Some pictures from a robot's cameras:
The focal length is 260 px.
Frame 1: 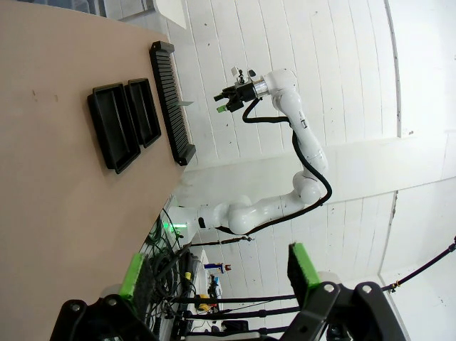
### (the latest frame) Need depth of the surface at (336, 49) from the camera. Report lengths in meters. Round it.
The surface at (336, 49) lies at roughly 1.8 meters from the camera.

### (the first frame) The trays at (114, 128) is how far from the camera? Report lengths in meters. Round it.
The range from the camera to the trays at (114, 128) is 0.6 meters.

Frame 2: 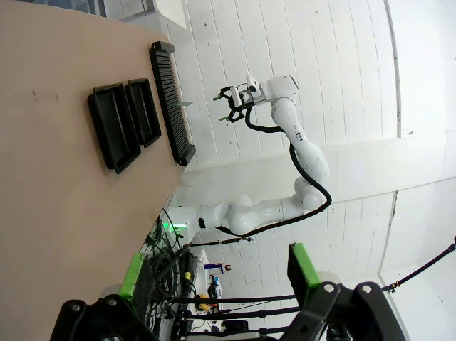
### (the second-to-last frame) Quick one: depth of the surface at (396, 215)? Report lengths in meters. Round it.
The scene depth at the surface at (396, 215) is 2.3 meters.

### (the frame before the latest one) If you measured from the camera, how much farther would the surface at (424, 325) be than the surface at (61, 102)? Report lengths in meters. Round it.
The distance from the camera to the surface at (424, 325) exceeds that to the surface at (61, 102) by 1.3 meters.

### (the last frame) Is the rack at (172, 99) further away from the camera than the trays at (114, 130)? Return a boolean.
True

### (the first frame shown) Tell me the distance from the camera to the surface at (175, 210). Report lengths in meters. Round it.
The camera is separated from the surface at (175, 210) by 1.2 meters.

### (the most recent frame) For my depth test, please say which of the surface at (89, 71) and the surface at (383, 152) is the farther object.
Given the surface at (89, 71) and the surface at (383, 152), the farther one from the lens is the surface at (383, 152).

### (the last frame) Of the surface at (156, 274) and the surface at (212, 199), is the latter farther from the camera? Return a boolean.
True

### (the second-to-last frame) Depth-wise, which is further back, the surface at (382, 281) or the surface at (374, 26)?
For the surface at (382, 281) versus the surface at (374, 26), the deeper object is the surface at (382, 281).

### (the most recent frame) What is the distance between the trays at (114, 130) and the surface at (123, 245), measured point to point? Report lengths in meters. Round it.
Straight-line distance, the trays at (114, 130) to the surface at (123, 245): 0.3 meters.

